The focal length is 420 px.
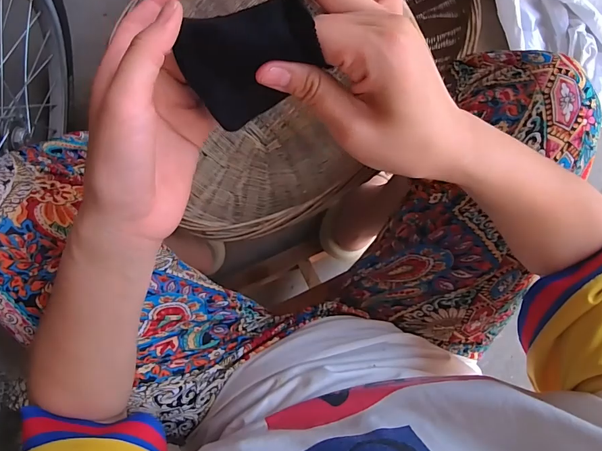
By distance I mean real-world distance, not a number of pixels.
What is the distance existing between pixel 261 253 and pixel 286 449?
1.560 ft

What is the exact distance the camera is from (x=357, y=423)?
26.3 centimetres

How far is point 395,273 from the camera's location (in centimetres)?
40.4

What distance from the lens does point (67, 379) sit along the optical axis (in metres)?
0.234

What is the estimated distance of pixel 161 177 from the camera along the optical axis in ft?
0.670

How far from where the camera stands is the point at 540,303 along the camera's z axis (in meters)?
0.282

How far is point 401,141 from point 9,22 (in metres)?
0.494

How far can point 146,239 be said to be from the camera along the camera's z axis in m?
0.201

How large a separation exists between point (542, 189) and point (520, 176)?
2.5 centimetres

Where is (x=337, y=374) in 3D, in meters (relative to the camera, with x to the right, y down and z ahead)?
(0.030, 0.126, 0.334)

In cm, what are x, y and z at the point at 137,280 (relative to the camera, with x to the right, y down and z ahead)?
(-9.1, 3.2, 21.9)

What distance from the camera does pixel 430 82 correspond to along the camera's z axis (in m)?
0.179

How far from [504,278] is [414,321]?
10.0cm

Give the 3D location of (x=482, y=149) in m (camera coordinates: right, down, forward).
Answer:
(0.099, -0.039, 0.207)

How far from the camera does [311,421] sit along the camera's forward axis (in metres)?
0.287

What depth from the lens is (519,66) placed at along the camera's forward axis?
0.307m

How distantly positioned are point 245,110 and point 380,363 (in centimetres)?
24.7
